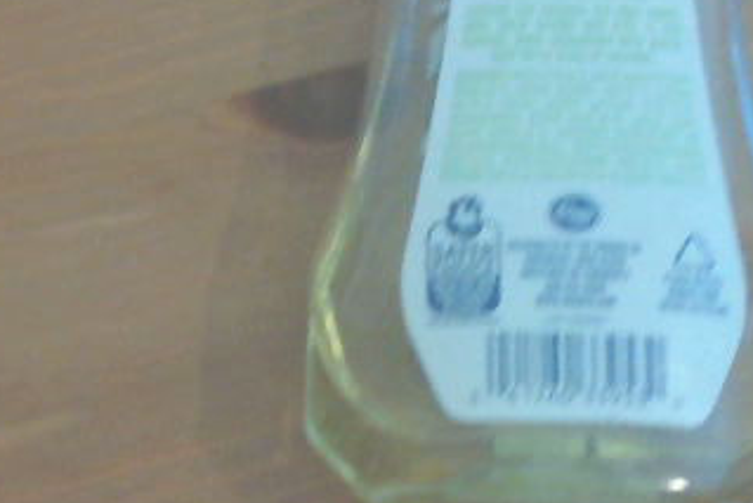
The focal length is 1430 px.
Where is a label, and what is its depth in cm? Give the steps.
Pixel: (577, 275)
Endpoints: (435, 113), (711, 113)
Size in the image = 711 - 435 = 276 px
Physical size ≈ 4.1 cm
Depth = focal length · physical size / size in the image = 1430 · 4.1 / 276 = 21.2 cm
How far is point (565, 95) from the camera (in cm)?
21.1
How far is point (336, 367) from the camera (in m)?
0.210
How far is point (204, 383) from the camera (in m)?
0.235
